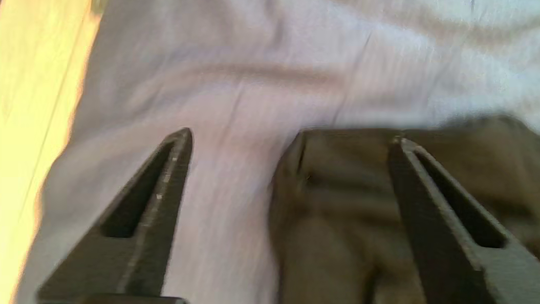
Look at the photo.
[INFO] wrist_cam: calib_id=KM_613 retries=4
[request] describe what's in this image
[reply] A blurry close-up of an open black gripper over a greyish fabric and a dark brown or black fabric, with a yellowish wood-like surface at the left edge.
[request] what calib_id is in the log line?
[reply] KM_613
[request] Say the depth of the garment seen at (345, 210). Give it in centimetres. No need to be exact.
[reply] 21 cm
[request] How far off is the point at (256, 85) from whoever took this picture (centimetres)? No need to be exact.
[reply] 22 cm
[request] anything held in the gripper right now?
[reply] no, nothing held between the fingers
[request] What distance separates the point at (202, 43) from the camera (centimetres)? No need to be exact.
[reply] 21 cm
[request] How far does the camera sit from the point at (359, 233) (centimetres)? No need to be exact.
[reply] 21 cm
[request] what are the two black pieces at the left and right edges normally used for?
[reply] grasping and picking up objects
